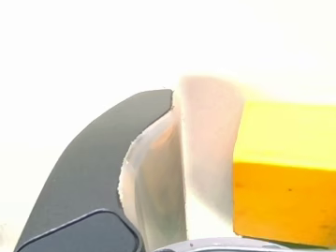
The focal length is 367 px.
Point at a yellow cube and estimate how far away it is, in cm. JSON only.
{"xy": [293, 170], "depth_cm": 12.3}
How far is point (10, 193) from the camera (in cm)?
24.5
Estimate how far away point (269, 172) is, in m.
0.126
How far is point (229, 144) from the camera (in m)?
0.173
